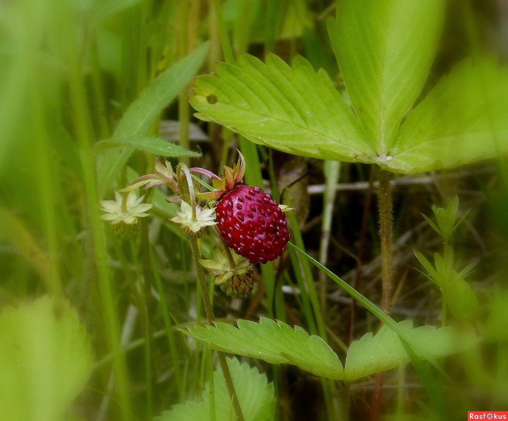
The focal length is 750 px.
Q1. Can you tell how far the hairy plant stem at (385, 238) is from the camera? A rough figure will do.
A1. The depth is 14 cm.

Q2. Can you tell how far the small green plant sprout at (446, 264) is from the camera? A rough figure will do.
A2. The depth is 12 cm.

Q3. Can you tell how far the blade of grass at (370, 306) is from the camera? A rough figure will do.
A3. The depth is 12 cm.

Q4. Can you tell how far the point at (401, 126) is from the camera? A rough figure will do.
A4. The depth is 14 cm.

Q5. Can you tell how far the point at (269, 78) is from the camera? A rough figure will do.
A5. The depth is 15 cm.

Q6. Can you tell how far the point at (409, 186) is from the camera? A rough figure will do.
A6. The depth is 19 cm.

